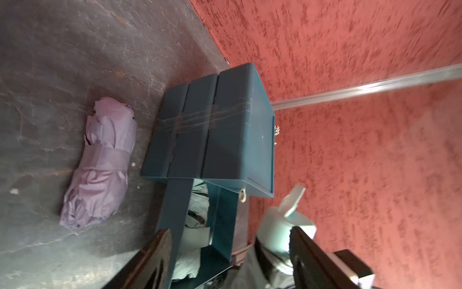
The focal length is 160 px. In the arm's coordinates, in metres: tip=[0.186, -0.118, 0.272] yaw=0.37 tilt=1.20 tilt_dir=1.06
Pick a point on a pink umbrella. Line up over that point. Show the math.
Pink umbrella: at (95, 194)
Where the gripper would land: (50, 200)
Gap right in the picture ≈ 0.022 m
Gap up in the picture ≈ 0.009 m
Picture right, in the arm's axes = (cos(yaw), sin(yaw)) = (cos(0.37), sin(0.37)) = (0.932, 0.362)
Picture up, in the arm's axes = (-sin(yaw), cos(yaw)) = (-0.362, 0.932)
Move = gap right × picture right + gap up × picture up = 0.022 × (0.932, 0.362) + 0.009 × (-0.362, 0.932) = (0.017, 0.016) m
Target = tip + move = (0.186, -0.118) + (0.017, 0.016) = (0.203, -0.102) m
Length of the move = √(0.017² + 0.016²) = 0.023 m
Lined up before the move (within 0.02 m)? 0.023 ≥ 0.02, so no
